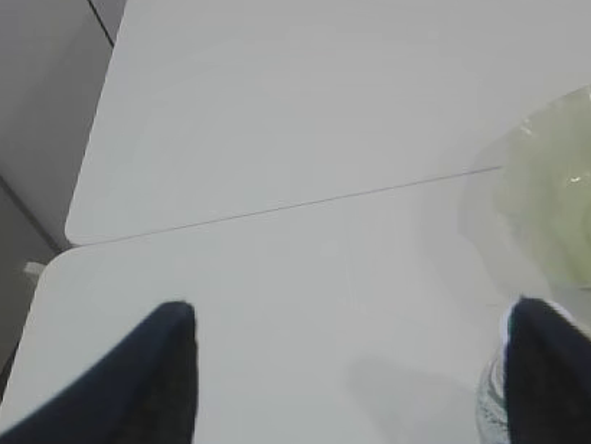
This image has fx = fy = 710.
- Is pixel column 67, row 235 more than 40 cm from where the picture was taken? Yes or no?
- yes
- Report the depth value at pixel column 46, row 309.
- 60.7 cm
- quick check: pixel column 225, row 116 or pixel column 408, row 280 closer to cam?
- pixel column 408, row 280
